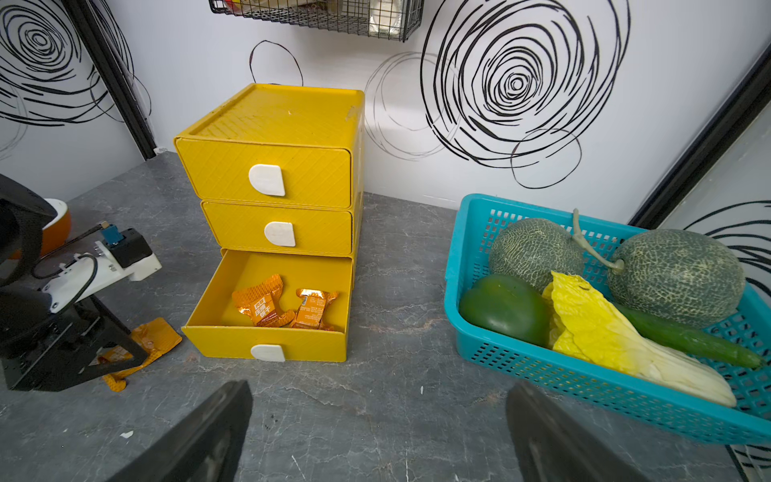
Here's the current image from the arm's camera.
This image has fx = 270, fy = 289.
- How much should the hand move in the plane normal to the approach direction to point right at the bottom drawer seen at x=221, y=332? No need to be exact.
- 180 mm left; 136 mm down
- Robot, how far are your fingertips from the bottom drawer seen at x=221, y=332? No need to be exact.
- about 280 mm
